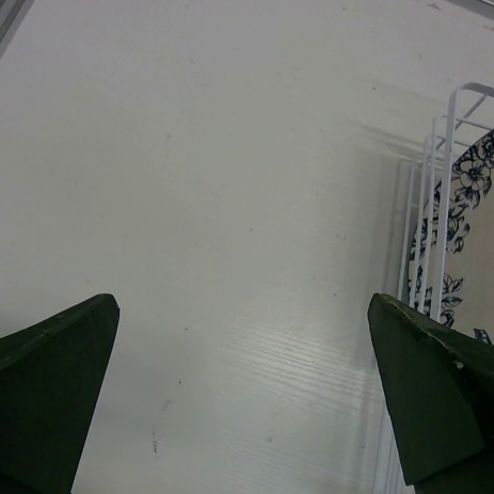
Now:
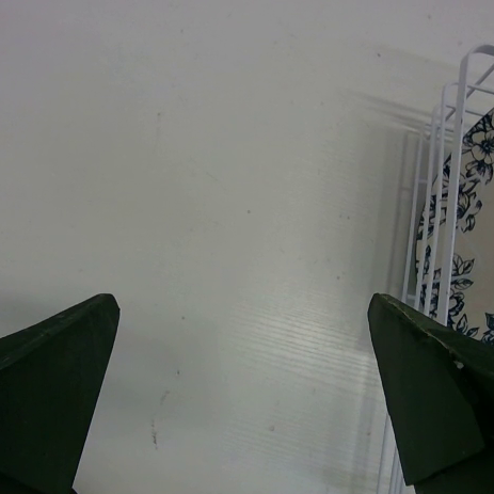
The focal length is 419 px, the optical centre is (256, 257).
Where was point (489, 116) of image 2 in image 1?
[475, 147]
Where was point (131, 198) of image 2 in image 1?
[139, 214]
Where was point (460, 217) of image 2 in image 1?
[449, 239]
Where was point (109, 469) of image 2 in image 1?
[109, 477]
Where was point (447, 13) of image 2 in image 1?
[437, 53]
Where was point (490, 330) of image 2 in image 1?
hidden
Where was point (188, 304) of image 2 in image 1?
[191, 316]
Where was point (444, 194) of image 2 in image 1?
[435, 218]
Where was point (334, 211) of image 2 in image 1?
[331, 232]
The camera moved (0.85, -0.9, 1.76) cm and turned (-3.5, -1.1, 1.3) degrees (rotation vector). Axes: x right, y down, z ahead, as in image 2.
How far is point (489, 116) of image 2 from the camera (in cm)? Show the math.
Same point in image 1: (475, 147)
Lens distortion: small
Without the rotation = (475, 147) rotated by (3.5, 1.1, -1.3) degrees = (487, 113)
Parallax in y = 113 - 116 = -3 px, too small to triangulate
Depth ≈ 33.6 cm
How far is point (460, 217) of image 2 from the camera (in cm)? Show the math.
Same point in image 1: (449, 239)
Lens distortion: small
Without the rotation = (449, 239) rotated by (3.5, 1.1, -1.3) degrees = (459, 208)
Parallax in y = 208 - 217 = -9 px, too small to triangulate
Depth ≈ 35.6 cm
